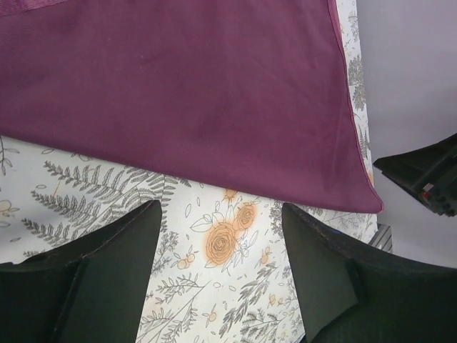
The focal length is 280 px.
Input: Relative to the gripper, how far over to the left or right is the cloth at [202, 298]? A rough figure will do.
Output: 2 cm left, approximately.
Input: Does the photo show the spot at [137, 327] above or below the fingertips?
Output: In the photo, the spot at [137, 327] is below the fingertips.
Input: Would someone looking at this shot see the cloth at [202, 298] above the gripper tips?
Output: No.
